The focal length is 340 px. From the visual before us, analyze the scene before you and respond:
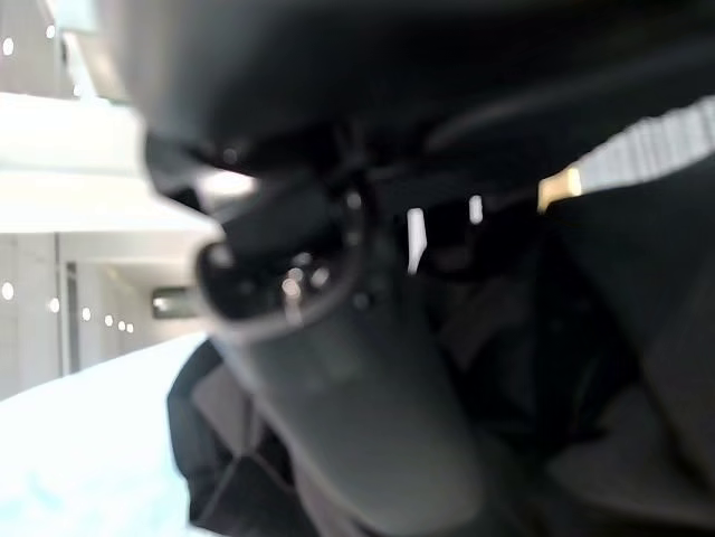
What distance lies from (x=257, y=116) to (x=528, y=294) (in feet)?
0.265

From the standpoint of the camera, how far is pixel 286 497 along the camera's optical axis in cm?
10.9

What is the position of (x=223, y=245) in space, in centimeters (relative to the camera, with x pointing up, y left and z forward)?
(0.8, 3.0, 7.7)

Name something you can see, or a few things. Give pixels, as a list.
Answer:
- black cloth (581,335)

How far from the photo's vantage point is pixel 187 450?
13.2 centimetres

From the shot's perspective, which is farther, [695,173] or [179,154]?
[695,173]

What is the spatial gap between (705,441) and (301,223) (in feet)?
0.356

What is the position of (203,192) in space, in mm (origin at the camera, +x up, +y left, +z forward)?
(19, 33, 73)

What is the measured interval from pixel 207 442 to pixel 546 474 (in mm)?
116

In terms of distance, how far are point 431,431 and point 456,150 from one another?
0.208 feet

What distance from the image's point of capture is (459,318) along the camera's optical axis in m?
0.099

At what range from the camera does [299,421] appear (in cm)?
7.9

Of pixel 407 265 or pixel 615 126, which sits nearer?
pixel 615 126

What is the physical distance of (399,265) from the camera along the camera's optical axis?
80 mm

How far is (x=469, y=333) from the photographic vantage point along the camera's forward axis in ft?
0.320

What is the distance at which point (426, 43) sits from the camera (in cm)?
5.1

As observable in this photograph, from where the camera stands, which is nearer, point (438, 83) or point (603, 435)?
point (438, 83)

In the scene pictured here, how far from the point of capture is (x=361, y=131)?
0.062m
